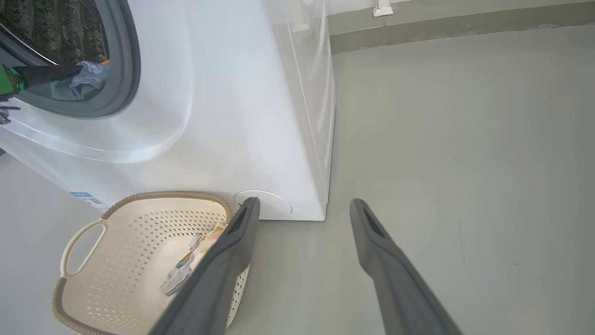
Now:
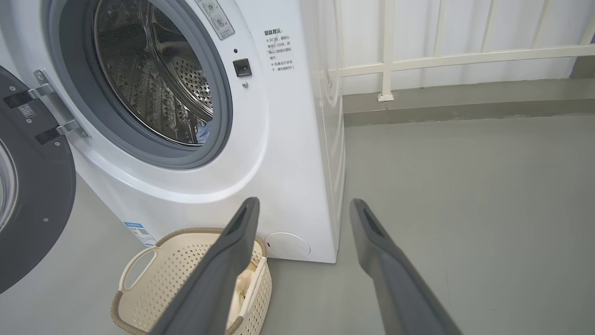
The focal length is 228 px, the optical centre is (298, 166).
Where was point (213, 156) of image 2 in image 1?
[130, 93]
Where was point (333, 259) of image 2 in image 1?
[320, 217]
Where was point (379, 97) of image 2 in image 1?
[375, 12]
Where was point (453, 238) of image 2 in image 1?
[468, 180]
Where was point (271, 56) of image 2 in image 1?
out of view
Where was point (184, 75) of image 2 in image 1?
out of view
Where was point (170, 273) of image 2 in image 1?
[131, 246]
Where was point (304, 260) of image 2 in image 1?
[287, 219]
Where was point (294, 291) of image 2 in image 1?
[276, 255]
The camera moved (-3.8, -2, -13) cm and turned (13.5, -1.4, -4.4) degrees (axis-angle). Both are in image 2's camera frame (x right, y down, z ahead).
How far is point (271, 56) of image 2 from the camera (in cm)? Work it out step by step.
In image 1: out of view, so can't triangulate
Depth: about 27.7 cm
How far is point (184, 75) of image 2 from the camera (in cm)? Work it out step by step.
In image 1: out of view, so can't triangulate
Depth: about 71.7 cm
